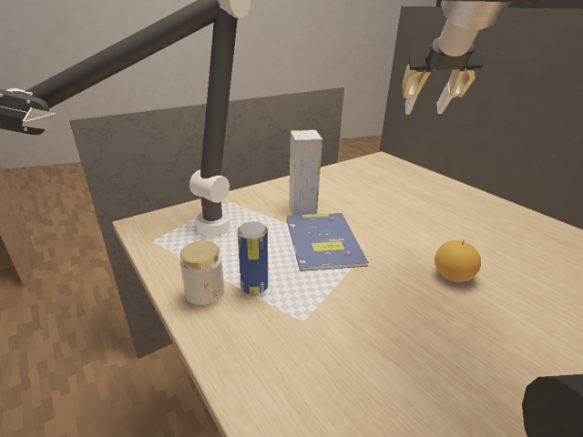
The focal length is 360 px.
<question>depth check: the jar located at <202, 272> vs the box located at <304, 171>, which is farther</question>
<answer>box</answer>
<question>farther from camera: the book located at <324, 242> than the can located at <253, 257>?</question>
<answer>Yes</answer>
<question>Between the jar located at <202, 272> and the box located at <304, 171>, how far is it, in mm?</question>
<answer>377</answer>
